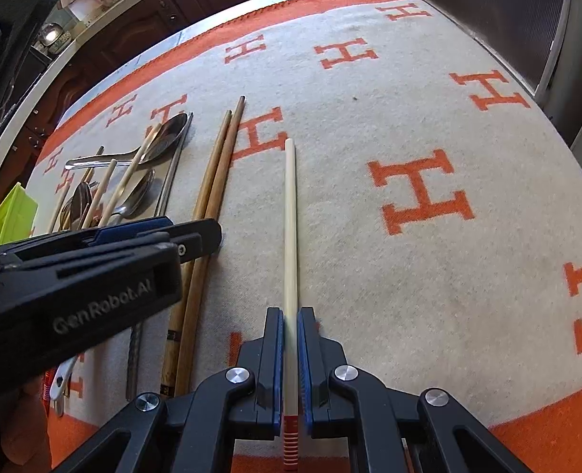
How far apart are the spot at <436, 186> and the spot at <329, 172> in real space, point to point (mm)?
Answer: Roughly 59 mm.
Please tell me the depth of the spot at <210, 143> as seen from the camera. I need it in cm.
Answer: Its depth is about 20.3 cm.
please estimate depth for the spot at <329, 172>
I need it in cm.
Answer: It's roughly 16.0 cm from the lens.
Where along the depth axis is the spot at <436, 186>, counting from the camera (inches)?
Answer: 5.4 in.
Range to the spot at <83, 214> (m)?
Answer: Close to 0.201 m.
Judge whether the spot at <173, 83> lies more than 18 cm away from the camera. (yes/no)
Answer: Yes.
